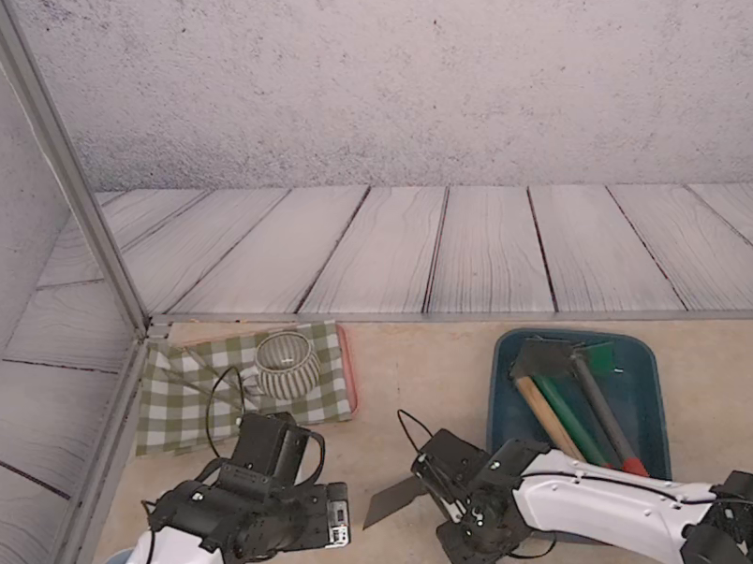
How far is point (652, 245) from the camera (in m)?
1.17
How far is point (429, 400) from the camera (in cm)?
112.1
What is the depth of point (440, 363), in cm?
117.3
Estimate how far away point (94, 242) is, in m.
1.11
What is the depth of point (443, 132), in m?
1.02
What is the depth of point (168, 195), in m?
1.09
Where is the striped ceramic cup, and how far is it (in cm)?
(287, 368), 106.2 cm
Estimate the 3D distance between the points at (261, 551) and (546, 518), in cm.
25.1
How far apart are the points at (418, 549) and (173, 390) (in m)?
0.48
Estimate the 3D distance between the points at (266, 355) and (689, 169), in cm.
71.1
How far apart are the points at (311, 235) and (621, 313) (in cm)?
55.9
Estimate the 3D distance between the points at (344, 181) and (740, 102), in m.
0.57
